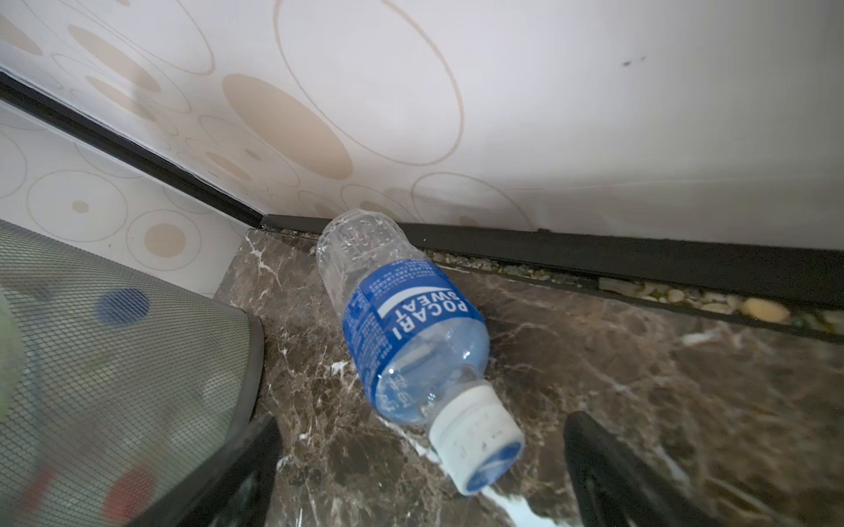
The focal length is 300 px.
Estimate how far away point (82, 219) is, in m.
0.470
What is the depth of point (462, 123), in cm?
14.5
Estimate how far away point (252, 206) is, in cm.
57.4
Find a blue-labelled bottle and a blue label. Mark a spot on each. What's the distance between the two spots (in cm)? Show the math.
Blue-labelled bottle: at (414, 330), depth ≈ 11.8 cm
Blue label: at (405, 297), depth ≈ 13.0 cm
Gap in the image plane ≈ 1.2 cm
Depth gap = 13.0 - 11.8 = 1.2 cm
Total distance = √(gap in the image plane² + depth gap²) = √(1.2² + 1.2²) = 1.7 cm
